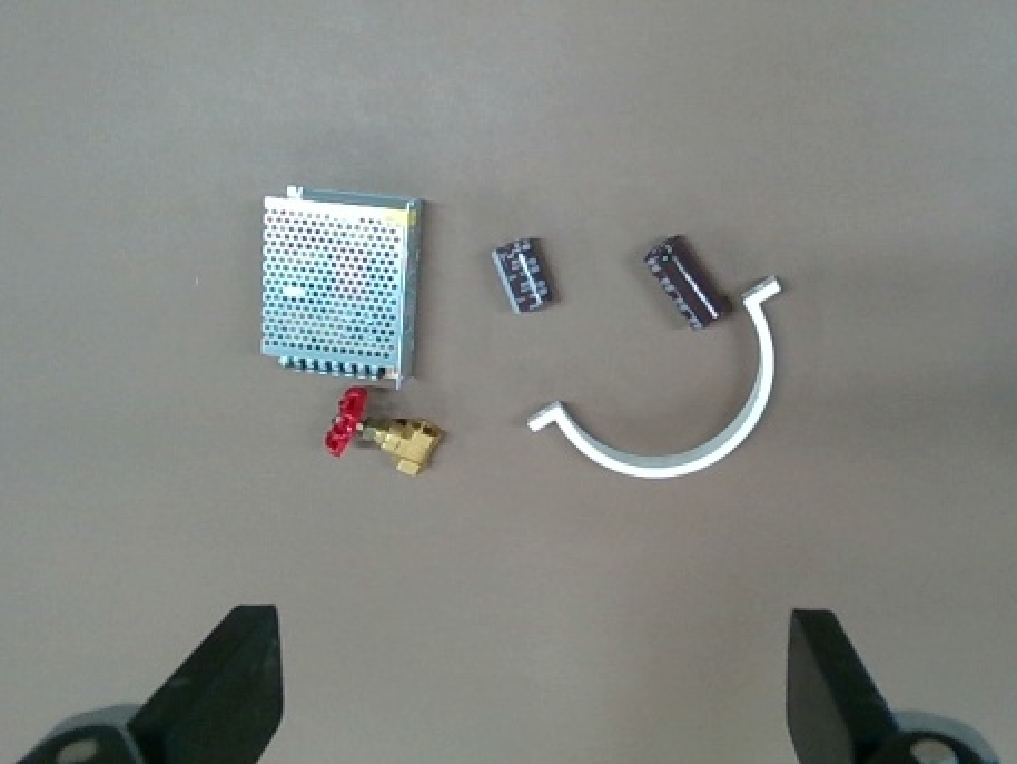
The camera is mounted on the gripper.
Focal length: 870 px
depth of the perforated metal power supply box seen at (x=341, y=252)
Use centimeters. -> The depth is 58.2 centimeters.
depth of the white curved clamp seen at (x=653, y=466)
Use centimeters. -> The depth is 61.6 centimeters.
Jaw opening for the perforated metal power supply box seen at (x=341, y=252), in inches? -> About 4.1 inches, judging by the image.
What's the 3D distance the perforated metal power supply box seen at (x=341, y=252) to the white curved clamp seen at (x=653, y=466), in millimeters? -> Straight line: 262 millimeters.
